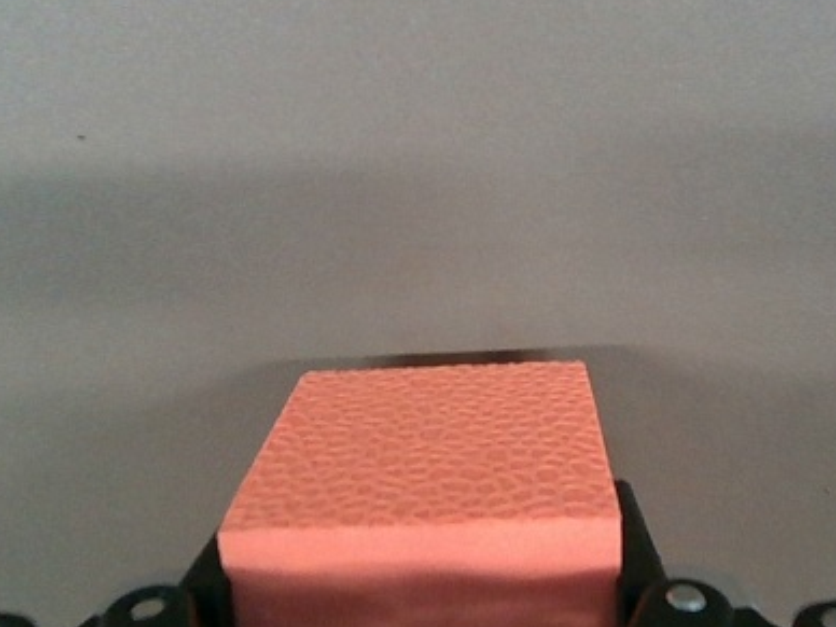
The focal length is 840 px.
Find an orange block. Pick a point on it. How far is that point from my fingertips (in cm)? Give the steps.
Where the fingertips would meet: at (439, 513), depth ≈ 16.4 cm
Orange block: at (419, 539), depth ≈ 12.2 cm
Forward = object depth − fingertip depth = 12.2 − 16.4 = -4.2 cm
Right of the fingertips ≈ 0.0 cm
Down from the fingertips ≈ -1.1 cm
Straight-line distance = √(forward² + right² + down²) = √((-4.2)² + 0.0² + (-1.1)²) = 4.3 cm
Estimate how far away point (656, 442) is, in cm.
19.7
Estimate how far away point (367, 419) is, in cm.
15.6
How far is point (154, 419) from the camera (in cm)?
19.6
